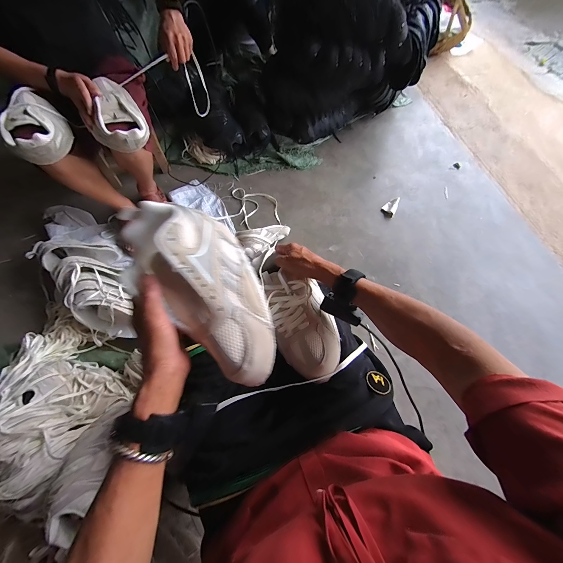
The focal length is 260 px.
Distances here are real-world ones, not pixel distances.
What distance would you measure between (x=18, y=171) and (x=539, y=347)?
262.5 cm

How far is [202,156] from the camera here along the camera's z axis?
1429 mm

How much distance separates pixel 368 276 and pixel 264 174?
796 mm

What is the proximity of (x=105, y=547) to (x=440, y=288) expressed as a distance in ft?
4.419

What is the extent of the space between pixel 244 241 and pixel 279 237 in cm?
19.4

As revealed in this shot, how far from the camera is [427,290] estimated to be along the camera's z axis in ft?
3.922

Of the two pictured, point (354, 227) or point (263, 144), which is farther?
point (263, 144)

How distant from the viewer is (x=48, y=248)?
107.8 centimetres

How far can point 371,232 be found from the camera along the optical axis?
4.200 feet

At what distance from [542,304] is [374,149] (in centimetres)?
112.6

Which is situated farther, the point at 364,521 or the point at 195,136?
the point at 195,136

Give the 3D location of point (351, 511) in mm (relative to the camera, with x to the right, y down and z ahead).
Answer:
(66, 215, 239)

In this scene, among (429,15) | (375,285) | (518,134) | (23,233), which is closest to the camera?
(375,285)

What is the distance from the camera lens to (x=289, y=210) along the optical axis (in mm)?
1305

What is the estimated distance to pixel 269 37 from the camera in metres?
1.616

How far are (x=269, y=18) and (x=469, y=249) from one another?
1.771 m

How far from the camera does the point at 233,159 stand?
1.438 meters

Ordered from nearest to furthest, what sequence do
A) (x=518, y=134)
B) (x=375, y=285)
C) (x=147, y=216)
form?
(x=147, y=216) → (x=375, y=285) → (x=518, y=134)

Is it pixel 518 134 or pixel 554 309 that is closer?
pixel 554 309

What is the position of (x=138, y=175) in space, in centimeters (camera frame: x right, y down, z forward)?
(-59.0, -43.4, 105.6)

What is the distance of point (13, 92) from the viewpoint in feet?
2.505

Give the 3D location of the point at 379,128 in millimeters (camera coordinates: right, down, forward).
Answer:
(622, -971, 1622)

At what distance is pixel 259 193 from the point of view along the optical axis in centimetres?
134.1
